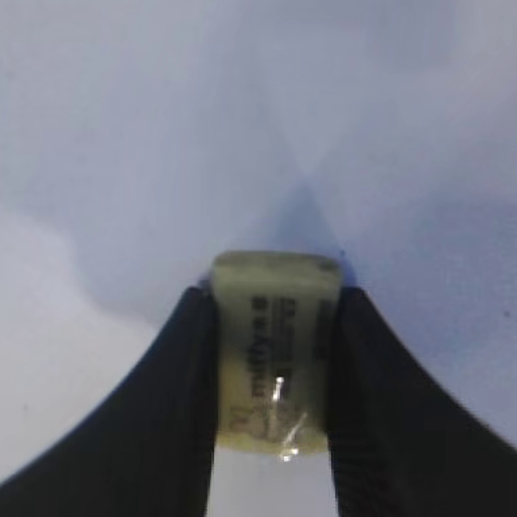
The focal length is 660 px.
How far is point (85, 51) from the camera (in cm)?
10.4
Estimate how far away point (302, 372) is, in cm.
10.7
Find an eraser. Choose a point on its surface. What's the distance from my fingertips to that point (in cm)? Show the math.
Where the fingertips would meet: at (268, 305), depth ≈ 12.1 cm
Eraser: at (271, 370), depth ≈ 10.8 cm
Ahead = object depth - fingertip depth = 10.8 - 12.1 = -1.3 cm
Right of the fingertips ≈ 0.1 cm
Down from the fingertips ≈ 0.8 cm
Distance = sqrt(ahead^2 + right^2 + down^2) = sqrt((-1.3)^2 + 0.1^2 + 0.8^2) = 1.5 cm
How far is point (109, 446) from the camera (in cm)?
7.2
